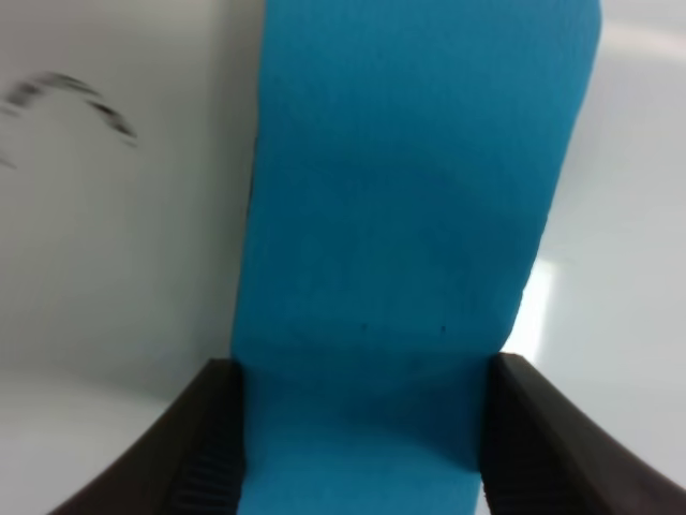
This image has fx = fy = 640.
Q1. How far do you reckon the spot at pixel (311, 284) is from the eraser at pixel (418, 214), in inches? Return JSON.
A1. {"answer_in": 0.9}

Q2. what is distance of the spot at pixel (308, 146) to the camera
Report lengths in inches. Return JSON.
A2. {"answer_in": 4.1}

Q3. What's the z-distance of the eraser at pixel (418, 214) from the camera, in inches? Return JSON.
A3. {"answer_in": 4.3}

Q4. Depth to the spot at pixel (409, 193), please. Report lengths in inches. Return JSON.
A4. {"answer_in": 4.2}

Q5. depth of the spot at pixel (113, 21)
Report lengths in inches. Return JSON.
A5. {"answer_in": 4.1}

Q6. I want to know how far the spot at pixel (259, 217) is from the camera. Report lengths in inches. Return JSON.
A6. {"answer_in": 4.2}

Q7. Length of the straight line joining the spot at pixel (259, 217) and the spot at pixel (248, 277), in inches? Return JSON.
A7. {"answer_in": 0.4}

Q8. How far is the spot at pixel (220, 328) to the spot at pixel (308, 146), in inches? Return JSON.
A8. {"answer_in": 1.6}

